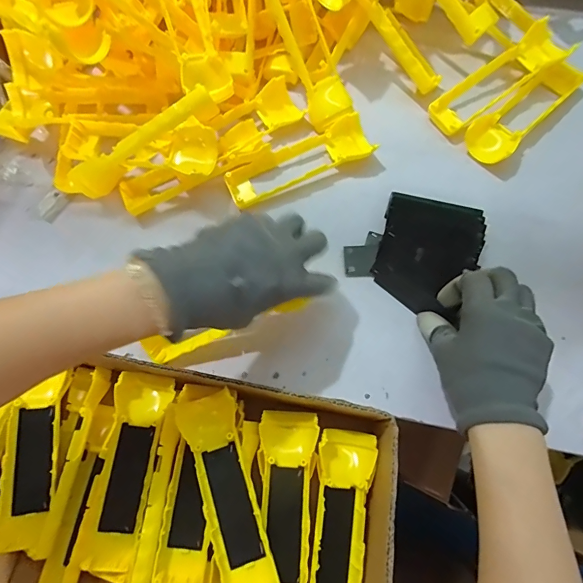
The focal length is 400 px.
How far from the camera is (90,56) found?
384 millimetres

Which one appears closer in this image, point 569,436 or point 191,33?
point 569,436

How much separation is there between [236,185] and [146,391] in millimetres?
232

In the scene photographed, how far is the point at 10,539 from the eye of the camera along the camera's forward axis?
0.342 meters

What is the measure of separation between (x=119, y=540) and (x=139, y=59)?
19.39 inches

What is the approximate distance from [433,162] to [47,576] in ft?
1.806

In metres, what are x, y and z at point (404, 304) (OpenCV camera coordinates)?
(0.110, 0.012, 0.382)

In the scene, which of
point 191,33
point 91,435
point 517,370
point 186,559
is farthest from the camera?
point 191,33

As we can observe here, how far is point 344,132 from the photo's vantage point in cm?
43.6

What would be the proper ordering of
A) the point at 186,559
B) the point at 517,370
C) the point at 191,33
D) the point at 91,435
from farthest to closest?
1. the point at 191,33
2. the point at 91,435
3. the point at 186,559
4. the point at 517,370

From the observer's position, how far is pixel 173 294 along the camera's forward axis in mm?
238

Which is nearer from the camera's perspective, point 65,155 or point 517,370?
point 517,370

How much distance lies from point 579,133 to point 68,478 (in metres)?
0.638

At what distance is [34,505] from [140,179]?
33.5cm

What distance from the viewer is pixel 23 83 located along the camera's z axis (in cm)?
41.3

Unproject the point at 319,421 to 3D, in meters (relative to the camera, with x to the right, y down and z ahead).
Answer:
(0.025, 0.115, 0.351)

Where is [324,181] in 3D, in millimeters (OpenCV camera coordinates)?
(36, -120, 433)

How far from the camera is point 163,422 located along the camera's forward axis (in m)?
0.361

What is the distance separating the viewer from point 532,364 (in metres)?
0.294

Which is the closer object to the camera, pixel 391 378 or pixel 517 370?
pixel 517 370

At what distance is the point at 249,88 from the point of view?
1.456 feet

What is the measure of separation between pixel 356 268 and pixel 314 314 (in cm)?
6.3

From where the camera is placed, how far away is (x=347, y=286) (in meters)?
0.398
